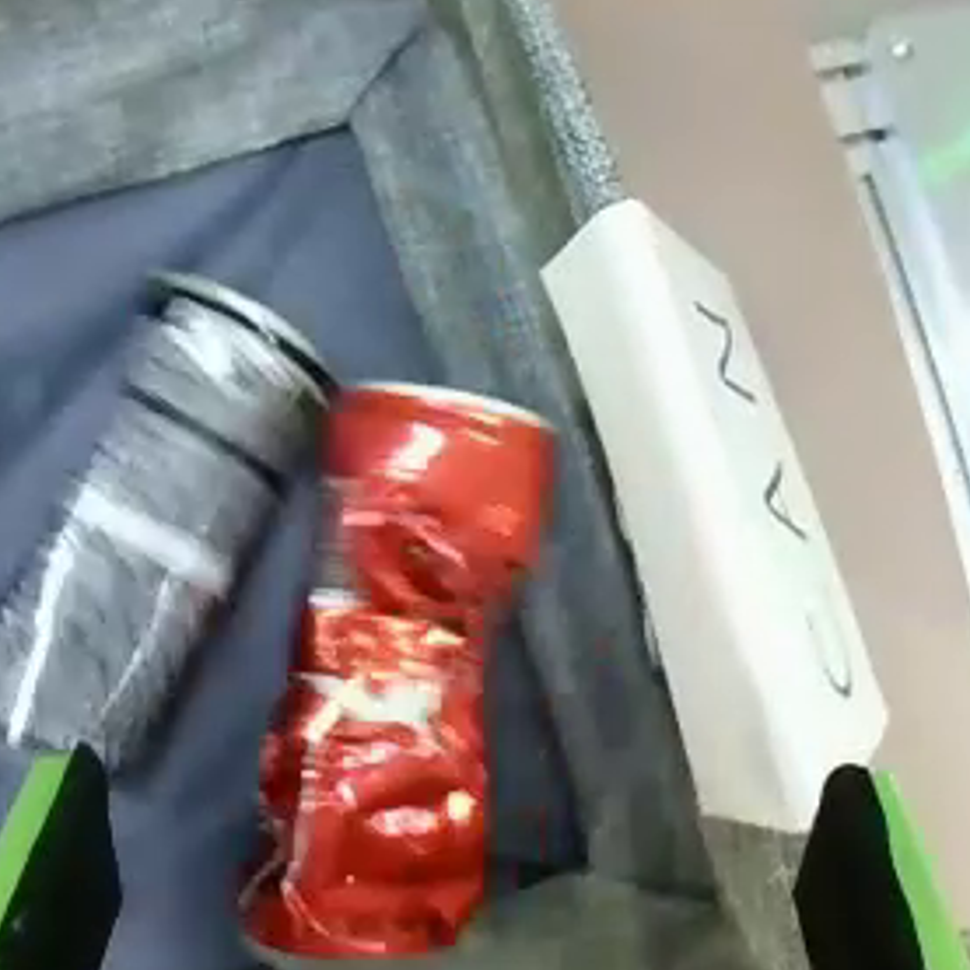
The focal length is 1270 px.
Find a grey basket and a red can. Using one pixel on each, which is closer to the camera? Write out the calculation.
Grey basket: at (103, 15), depth ≈ 29.8 cm
Red can: at (376, 751), depth ≈ 25.6 cm
Depths: 25.6 < 29.8
Closer: red can
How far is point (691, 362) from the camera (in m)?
0.239
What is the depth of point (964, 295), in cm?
46.0
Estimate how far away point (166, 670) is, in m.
0.270
